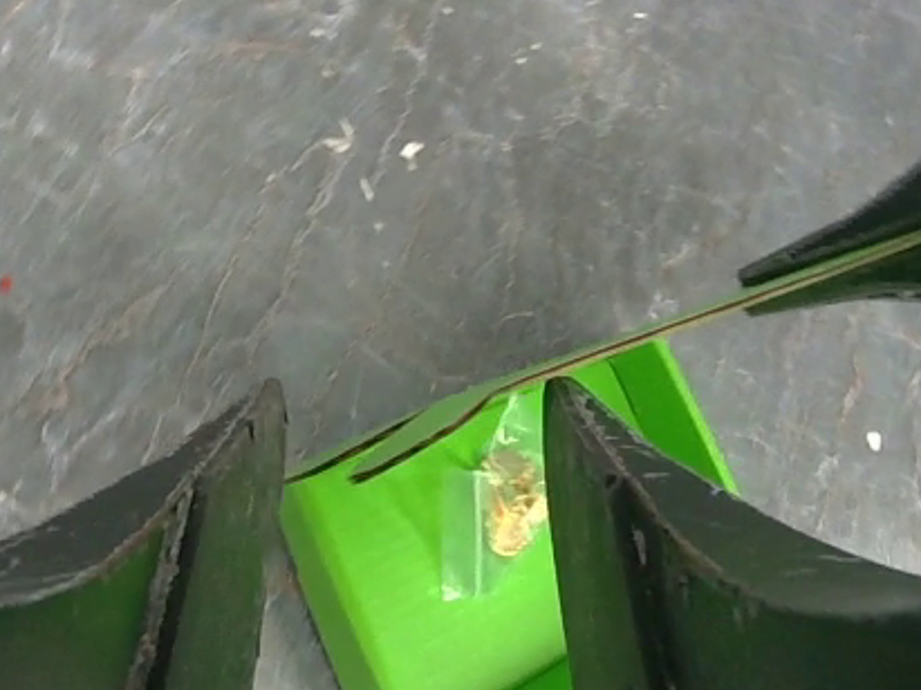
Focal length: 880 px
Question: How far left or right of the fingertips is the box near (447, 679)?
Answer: 8 mm to the right

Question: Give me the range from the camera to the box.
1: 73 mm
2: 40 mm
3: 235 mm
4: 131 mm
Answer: 3

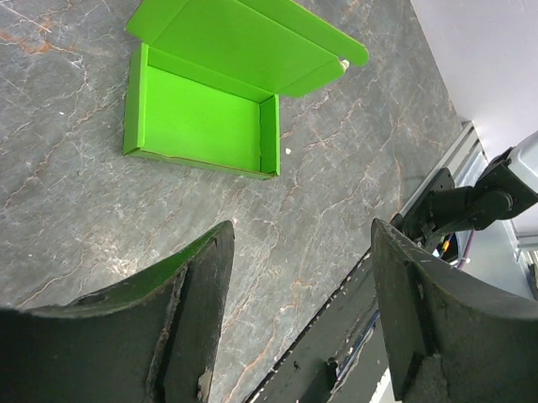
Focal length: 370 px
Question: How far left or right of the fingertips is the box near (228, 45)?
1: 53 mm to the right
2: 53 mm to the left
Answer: 2

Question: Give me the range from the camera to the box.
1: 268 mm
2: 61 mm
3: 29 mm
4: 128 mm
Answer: 1

